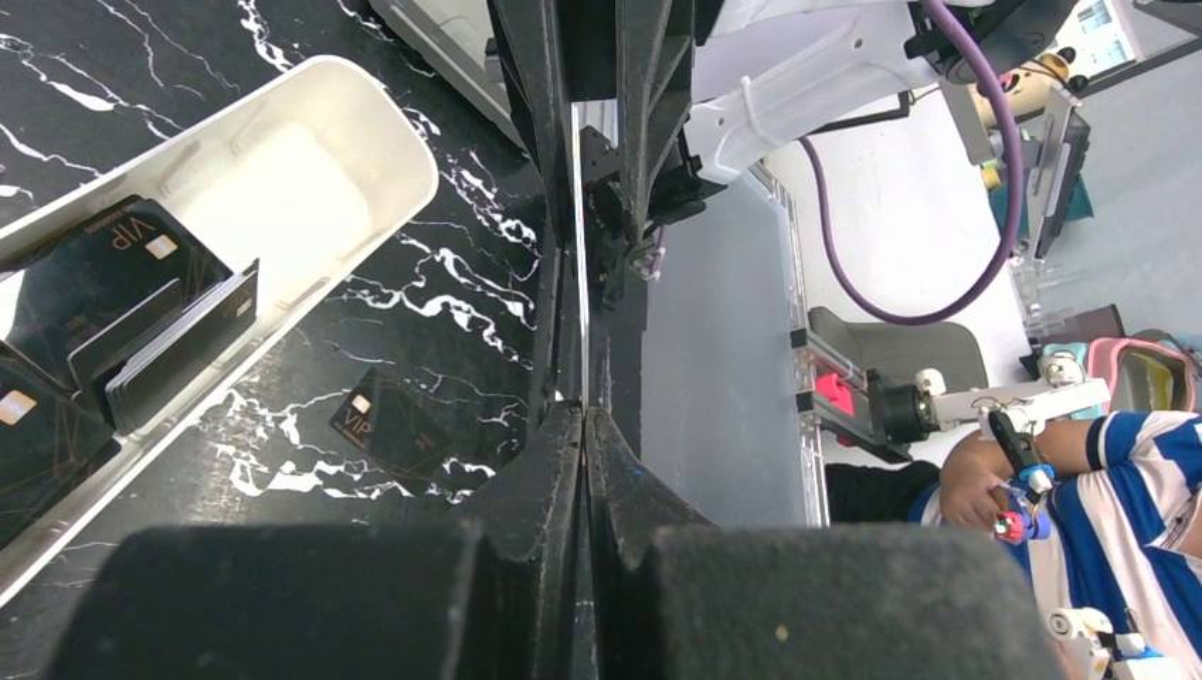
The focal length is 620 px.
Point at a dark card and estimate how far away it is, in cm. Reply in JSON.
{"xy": [382, 421], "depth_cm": 41.8}
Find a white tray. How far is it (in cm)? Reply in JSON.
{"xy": [294, 177], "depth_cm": 41.1}
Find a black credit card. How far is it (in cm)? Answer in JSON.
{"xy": [81, 279], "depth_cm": 26.7}
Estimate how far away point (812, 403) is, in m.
0.94
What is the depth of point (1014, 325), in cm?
209.8
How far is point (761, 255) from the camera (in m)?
0.98
